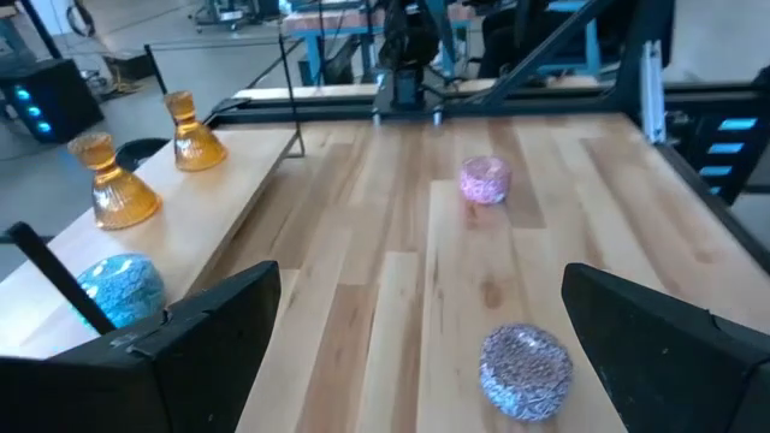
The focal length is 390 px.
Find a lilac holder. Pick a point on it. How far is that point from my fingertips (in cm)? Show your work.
Where the fingertips would meet: pixel (423, 289), depth ~ 11.0 cm
Lilac holder: pixel (527, 369), depth ~ 26.4 cm
Forward = object depth - fingertip depth = 26.4 - 11.0 = 15.4 cm
Right of the fingertips ~ 8.6 cm
Down from the fingertips ~ 8.2 cm
Straight-line distance = sqrt(forward**2 + right**2 + down**2) = sqrt(15.4**2 + 8.6**2 + 8.2**2) = 19.5 cm
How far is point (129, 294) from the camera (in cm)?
29.3
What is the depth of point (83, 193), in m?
2.324
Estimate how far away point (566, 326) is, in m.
0.336
